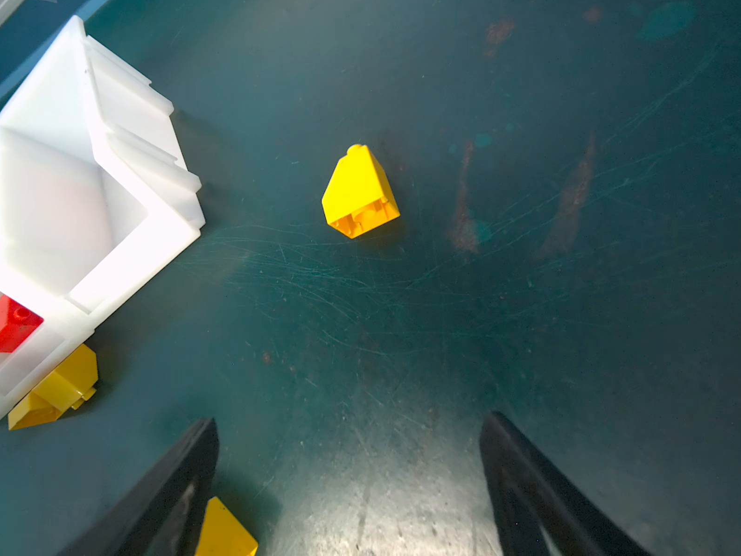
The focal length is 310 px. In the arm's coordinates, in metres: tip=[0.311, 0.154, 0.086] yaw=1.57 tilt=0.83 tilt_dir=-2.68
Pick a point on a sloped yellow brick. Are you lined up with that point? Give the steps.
Sloped yellow brick: at (360, 192)
Spot straight below the gripper: (396, 397)
Gap right in the picture ~ -0.005 m
Gap up in the picture ~ 0.093 m
Picture right, in the arm's axes = (cos(yaw), sin(yaw)) = (cos(1.57), sin(1.57)) = (0.001, 1.000)
Picture up, in the arm's axes = (-sin(yaw), cos(yaw)) = (-1.000, 0.001)
Move = gap right * picture right + gap up * picture up = -0.005 * (0.001, 1.000) + 0.093 * (-1.000, 0.001) = (-0.093, -0.005) m
Target = tip + move = (0.311, 0.154) + (-0.093, -0.005) = (0.218, 0.149) m
Length of the move = sqrt((-0.093)**2 + (-0.005)**2) = 0.093 m
Lined up (within 0.02 m)? 0.093 >= 0.02, so no
